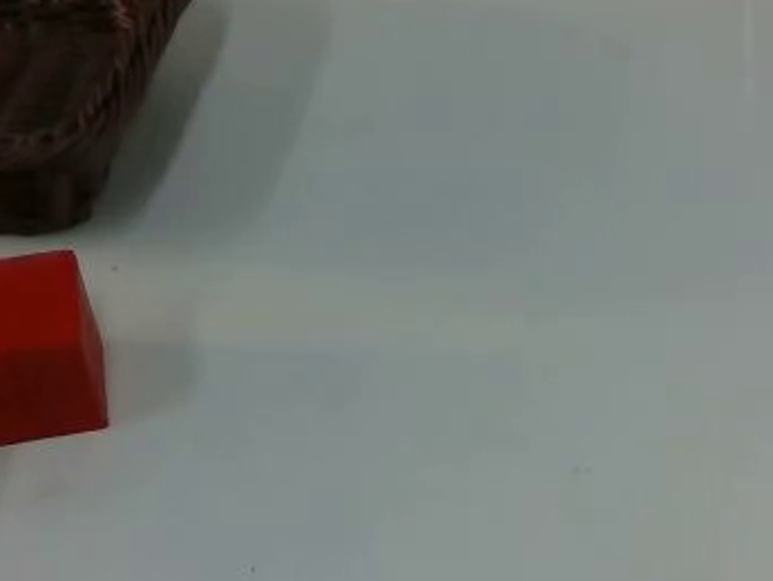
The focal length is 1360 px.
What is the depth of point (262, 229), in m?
0.583
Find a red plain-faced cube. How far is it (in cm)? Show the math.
Pixel: (25, 347)
Endpoints: (8, 257), (35, 438)
Size in the image = sqrt((35 - 8)^2 + (438 - 257)^2) = 183 px
True size ≈ 6.6 cm
Depth = focal length * true size / size in the image = 1360 * 6.6 / 183 = 49.0 cm
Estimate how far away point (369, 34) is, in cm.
67.5
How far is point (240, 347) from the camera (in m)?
0.536
